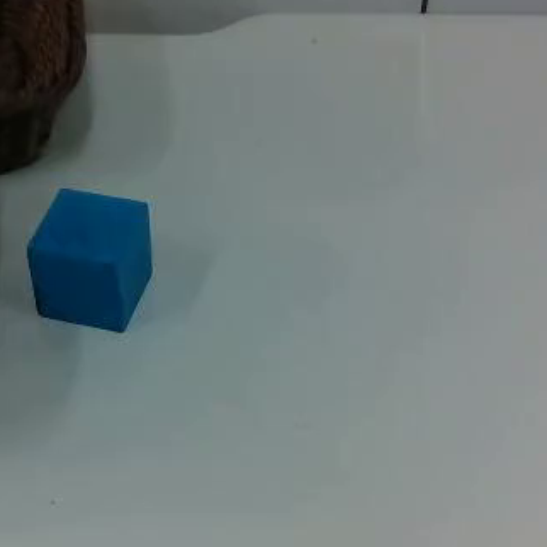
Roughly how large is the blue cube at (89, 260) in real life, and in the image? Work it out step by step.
Physical size ≈ 6.7 cm
Endpoints: (77, 323), (103, 195)
Size in pixels = √((103 - 77)² + (323 - 195)²) = 131 px
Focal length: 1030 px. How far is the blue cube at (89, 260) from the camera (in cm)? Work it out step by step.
Depth = focal length · physical size / size in pixels = 1030 · 6.7 / 131 = 52.7 cm
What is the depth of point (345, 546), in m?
0.45
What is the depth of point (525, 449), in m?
0.47
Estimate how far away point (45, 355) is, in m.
0.53
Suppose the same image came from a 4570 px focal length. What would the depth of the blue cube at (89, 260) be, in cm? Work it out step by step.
Depth = focal length · physical size / size in pixels = 4570 · 6.7 / 131 = 233.7 cm
